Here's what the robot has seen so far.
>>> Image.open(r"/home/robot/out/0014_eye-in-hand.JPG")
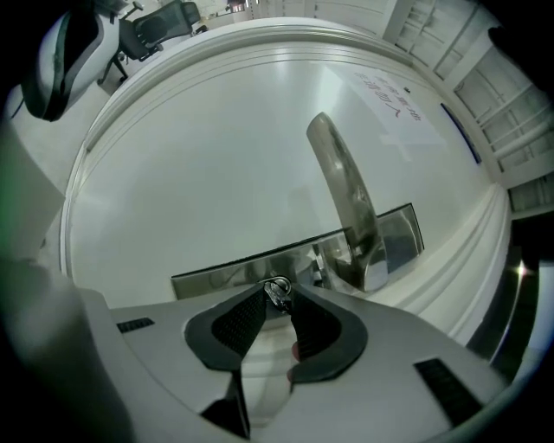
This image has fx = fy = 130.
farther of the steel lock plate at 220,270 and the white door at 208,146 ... the white door
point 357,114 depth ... 6.4 inches
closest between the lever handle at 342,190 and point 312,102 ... the lever handle at 342,190
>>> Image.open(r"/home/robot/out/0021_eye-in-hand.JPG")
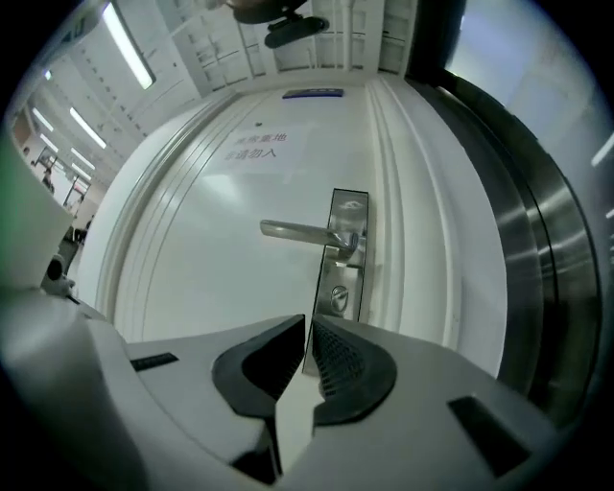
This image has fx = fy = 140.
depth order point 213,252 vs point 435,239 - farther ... point 213,252
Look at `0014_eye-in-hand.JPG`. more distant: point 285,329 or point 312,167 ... point 312,167
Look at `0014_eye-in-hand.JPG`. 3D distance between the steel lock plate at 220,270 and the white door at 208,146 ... 6.7 inches
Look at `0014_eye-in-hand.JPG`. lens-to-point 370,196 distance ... 5.5 inches
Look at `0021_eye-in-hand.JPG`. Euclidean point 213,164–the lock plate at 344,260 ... 19.4 inches
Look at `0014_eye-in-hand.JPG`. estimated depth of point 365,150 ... 6.0 inches
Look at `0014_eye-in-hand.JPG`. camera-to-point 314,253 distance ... 4.9 inches
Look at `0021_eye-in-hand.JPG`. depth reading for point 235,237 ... 10.6 inches
